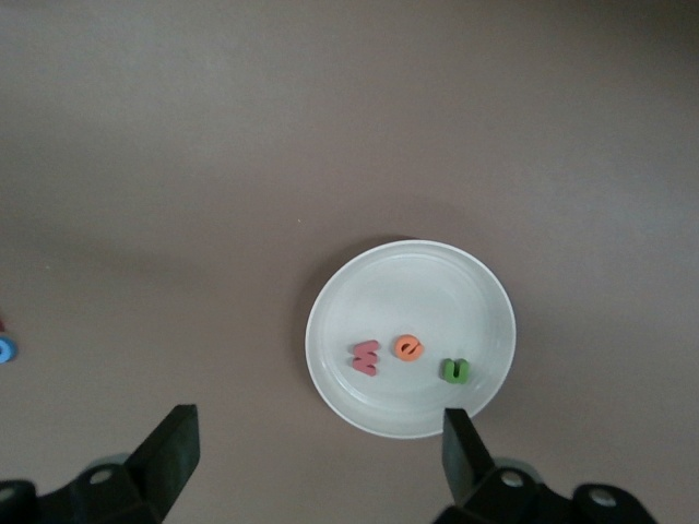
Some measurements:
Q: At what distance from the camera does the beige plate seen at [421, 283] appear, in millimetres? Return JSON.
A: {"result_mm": 402}
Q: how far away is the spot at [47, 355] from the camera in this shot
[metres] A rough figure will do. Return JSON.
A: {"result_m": 0.41}
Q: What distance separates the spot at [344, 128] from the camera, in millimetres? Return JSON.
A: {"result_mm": 377}
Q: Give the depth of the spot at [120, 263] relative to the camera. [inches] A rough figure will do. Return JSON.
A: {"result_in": 16}
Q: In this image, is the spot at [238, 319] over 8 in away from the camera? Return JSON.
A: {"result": true}
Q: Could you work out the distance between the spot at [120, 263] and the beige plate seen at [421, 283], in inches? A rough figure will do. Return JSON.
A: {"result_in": 11}
